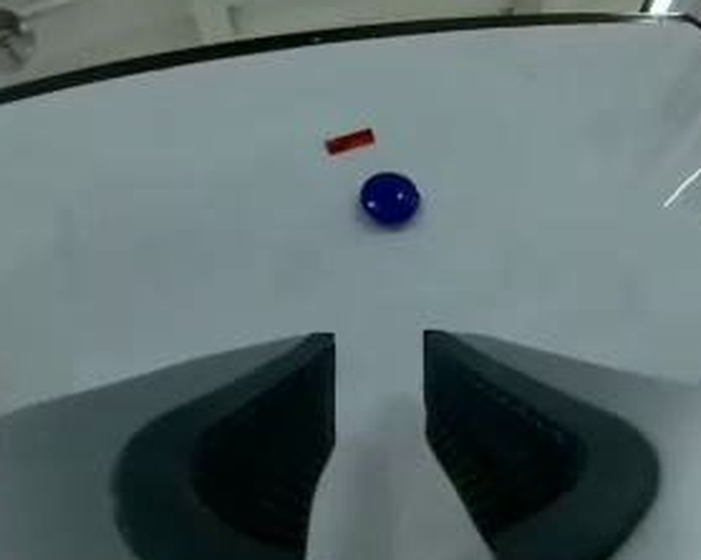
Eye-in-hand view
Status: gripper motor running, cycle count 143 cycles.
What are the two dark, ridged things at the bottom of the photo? Gripper fingers
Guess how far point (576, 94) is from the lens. 218 millimeters
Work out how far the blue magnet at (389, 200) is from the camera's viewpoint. 170 millimeters
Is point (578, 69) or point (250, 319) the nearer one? Point (250, 319)
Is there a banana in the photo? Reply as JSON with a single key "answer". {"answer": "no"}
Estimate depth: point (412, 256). 167 millimeters
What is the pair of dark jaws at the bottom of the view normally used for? Gripping and picking up objects
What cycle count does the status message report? The reported cycle count is 143 cycles.
